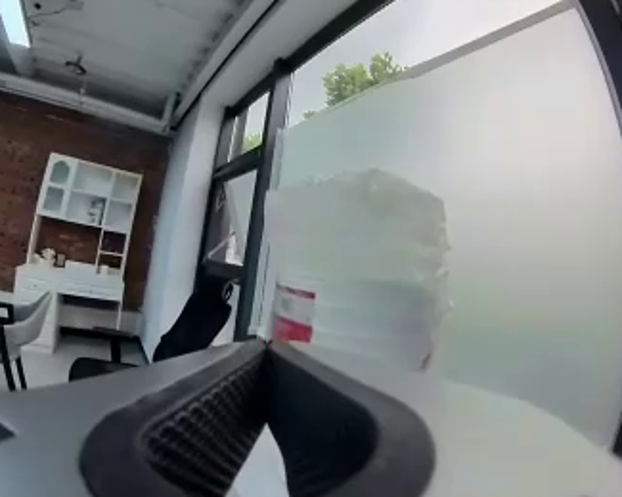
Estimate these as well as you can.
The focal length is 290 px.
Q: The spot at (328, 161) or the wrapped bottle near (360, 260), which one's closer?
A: The wrapped bottle near (360, 260) is closest.
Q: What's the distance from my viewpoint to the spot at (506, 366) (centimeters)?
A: I'd estimate 72.5 centimeters.
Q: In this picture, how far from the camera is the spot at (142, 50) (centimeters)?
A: It's 191.3 centimeters away.
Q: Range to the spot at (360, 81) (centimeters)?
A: That's 123.2 centimeters.
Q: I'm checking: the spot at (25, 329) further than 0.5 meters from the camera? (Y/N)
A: Y
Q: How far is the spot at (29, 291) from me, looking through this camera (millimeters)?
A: The camera is 1863 millimeters from the spot at (29, 291).
